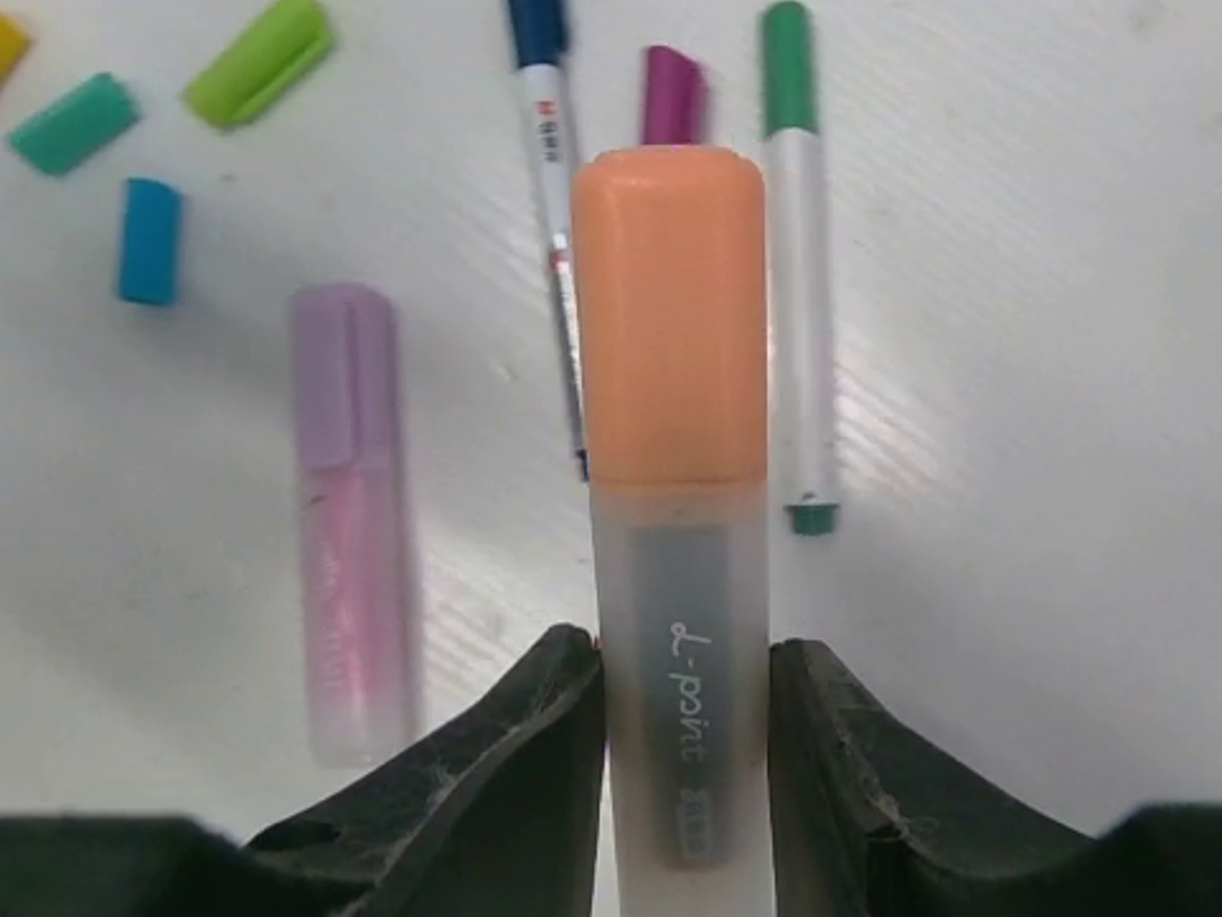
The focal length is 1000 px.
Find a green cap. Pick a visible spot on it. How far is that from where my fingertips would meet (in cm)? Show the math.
Where the fingertips would meet: pixel (688, 656), depth ≈ 14.9 cm
Green cap: pixel (788, 24), depth ≈ 22.9 cm
Ahead = object depth - fingertip depth = 22.9 - 14.9 = 8.0 cm
Right of the fingertips ≈ 2.2 cm
Down from the fingertips ≈ -13.5 cm
Distance = √(ahead² + right² + down²) = √(8.0² + 2.2² + (-13.5)²) = 15.8 cm
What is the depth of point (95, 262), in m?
0.259
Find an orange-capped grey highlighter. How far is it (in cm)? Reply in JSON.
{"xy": [669, 214], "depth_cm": 11.6}
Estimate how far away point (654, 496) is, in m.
0.126
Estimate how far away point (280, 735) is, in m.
0.253
